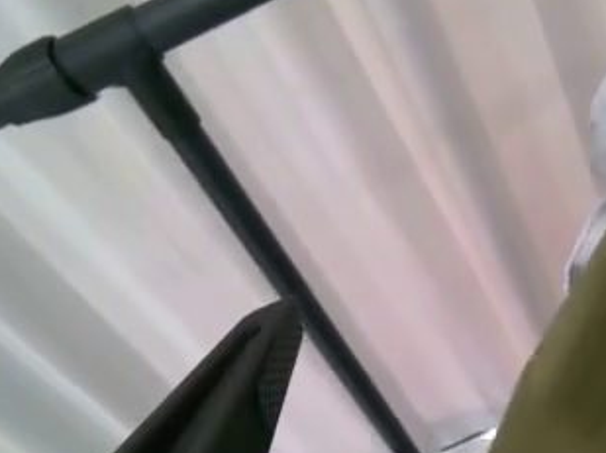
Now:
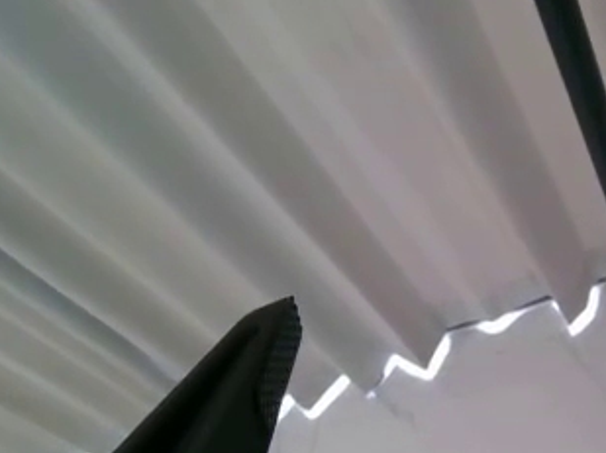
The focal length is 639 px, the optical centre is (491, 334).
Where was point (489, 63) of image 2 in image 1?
[312, 272]
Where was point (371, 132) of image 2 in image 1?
[206, 338]
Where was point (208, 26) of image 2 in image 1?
[37, 258]
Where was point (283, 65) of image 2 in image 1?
[114, 286]
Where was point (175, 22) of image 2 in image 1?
[2, 257]
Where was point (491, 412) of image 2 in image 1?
out of view
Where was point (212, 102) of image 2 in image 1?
[40, 325]
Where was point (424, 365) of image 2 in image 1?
out of view
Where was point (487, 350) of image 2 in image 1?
out of view
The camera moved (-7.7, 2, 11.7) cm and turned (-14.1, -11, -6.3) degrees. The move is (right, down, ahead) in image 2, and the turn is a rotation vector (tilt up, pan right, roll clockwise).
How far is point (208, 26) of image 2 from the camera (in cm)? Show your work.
Match in image 1: (37, 258)
Lens distortion: too large to triangulate
Depth ~ 101.5 cm
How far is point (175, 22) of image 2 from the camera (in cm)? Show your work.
Match in image 1: (2, 257)
Lens distortion: too large to triangulate
Depth ~ 99.2 cm
